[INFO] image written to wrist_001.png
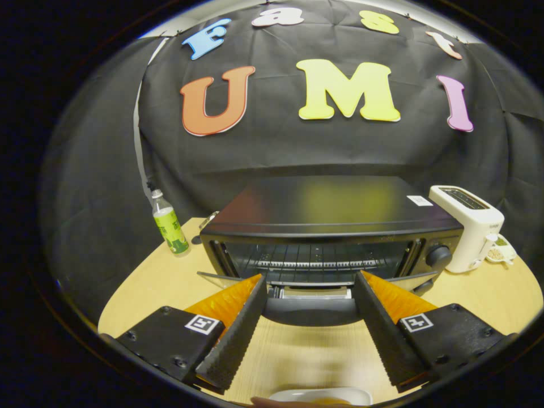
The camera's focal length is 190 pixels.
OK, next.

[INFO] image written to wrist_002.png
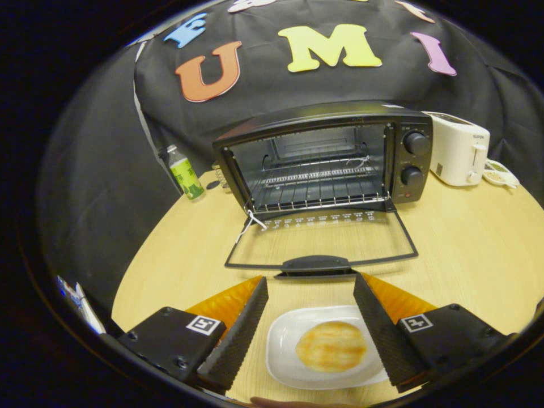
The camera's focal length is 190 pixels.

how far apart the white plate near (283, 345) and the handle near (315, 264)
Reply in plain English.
The distance of the white plate near (283, 345) from the handle near (315, 264) is about 0.128 meters.
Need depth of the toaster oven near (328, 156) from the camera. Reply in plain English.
In camera coordinates, the toaster oven near (328, 156) has a depth of 0.435 meters.
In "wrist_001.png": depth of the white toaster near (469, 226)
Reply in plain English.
The picture puts the white toaster near (469, 226) at a depth of 0.185 meters.
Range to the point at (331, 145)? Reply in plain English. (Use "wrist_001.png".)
The camera is separated from the point at (331, 145) by 0.559 meters.
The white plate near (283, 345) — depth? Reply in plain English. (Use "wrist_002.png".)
The picture puts the white plate near (283, 345) at a depth of 0.158 meters.
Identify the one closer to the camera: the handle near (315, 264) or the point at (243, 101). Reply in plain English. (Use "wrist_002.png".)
Depth-wise, of the handle near (315, 264) and the point at (243, 101), the nearer is the handle near (315, 264).
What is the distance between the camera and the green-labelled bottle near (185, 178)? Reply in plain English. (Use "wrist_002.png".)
The green-labelled bottle near (185, 178) appears at a camera distance of 0.510 meters.
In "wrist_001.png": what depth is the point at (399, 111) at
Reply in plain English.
The picture puts the point at (399, 111) at a depth of 0.461 meters.
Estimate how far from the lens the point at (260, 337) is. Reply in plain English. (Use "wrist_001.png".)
The camera is separated from the point at (260, 337) by 0.226 meters.
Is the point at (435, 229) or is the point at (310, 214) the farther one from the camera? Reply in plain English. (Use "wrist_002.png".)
Comparing the point at (310, 214) and the point at (435, 229), the more distant object is the point at (310, 214).
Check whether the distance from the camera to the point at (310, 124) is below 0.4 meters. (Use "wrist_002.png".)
yes
